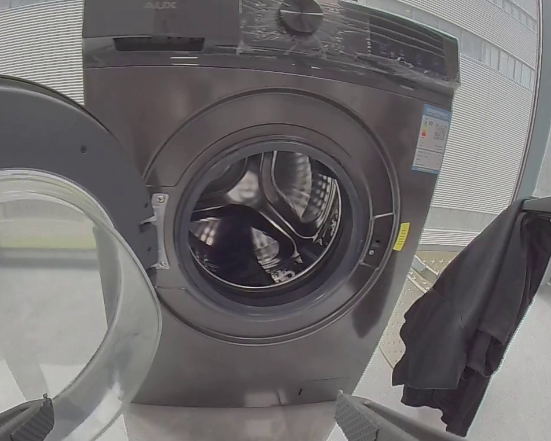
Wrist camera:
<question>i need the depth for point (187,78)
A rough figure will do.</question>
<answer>Judging by eye, point (187,78) is 378 mm from the camera.</answer>
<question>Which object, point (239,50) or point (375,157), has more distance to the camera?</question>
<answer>Between point (239,50) and point (375,157), the greater distance from the camera belongs to point (375,157).</answer>
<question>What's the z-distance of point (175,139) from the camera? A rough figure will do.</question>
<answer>Point (175,139) is at a depth of 409 mm.</answer>
